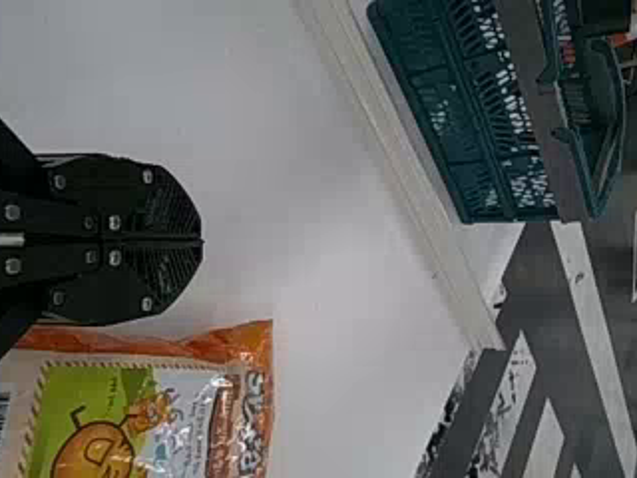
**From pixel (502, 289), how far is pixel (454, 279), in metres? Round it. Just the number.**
2.10

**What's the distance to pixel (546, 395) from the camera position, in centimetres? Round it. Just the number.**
292

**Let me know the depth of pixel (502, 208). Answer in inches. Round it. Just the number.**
20

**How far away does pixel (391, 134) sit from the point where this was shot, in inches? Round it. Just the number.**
17

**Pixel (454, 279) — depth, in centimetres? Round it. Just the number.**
52

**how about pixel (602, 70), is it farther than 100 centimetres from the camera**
No

